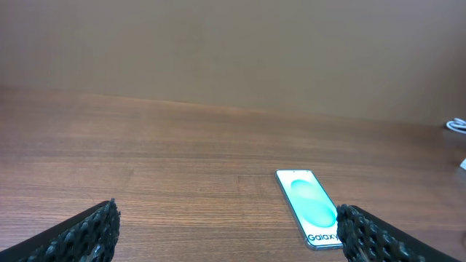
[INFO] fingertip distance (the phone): 286 millimeters
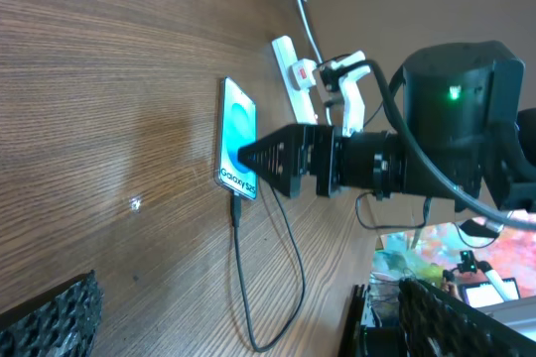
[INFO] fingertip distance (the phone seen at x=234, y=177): 268 millimeters
